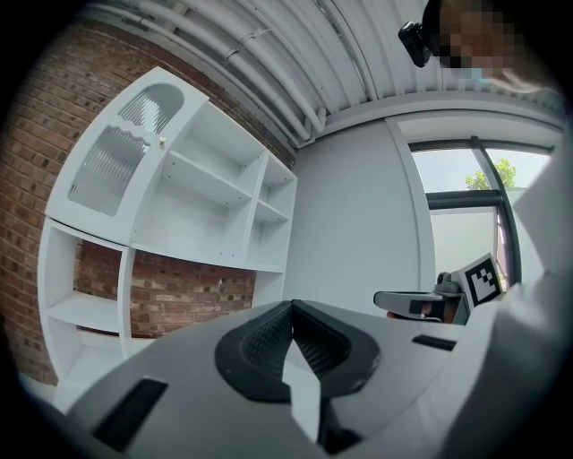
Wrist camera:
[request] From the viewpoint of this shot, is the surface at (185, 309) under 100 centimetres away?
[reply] Yep
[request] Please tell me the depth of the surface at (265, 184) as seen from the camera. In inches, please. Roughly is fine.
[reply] 39 inches
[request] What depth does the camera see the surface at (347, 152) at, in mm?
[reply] 1106 millimetres
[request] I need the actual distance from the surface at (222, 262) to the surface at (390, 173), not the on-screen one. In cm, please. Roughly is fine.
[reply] 122 centimetres
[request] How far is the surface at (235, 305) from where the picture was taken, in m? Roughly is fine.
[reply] 0.81 metres
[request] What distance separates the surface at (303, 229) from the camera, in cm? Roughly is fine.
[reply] 115 centimetres
